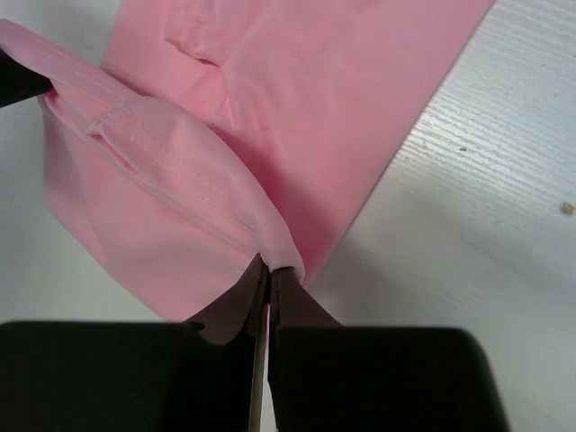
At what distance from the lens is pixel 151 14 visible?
236mm

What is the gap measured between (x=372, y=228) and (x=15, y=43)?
0.21 m

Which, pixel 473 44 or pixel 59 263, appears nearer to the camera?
pixel 473 44

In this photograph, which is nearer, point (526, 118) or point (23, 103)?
point (526, 118)

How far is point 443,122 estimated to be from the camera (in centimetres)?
18.0

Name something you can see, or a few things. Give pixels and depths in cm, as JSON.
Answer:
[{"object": "hem", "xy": [270, 244], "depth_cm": 13.0}]

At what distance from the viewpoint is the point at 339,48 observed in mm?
194

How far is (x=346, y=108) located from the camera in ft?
0.65

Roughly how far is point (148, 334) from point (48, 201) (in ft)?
1.06

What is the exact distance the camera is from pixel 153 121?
0.532 ft

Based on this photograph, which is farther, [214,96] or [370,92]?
[214,96]

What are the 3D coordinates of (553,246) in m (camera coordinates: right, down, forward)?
(0.129, 0.012, 0.169)

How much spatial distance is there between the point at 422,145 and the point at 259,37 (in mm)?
115

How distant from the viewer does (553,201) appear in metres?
0.17

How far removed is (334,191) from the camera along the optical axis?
0.673 ft

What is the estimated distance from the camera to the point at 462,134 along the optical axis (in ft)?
0.58

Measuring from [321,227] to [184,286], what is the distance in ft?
0.33

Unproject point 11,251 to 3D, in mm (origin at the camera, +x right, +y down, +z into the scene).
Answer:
(-258, 28, 324)
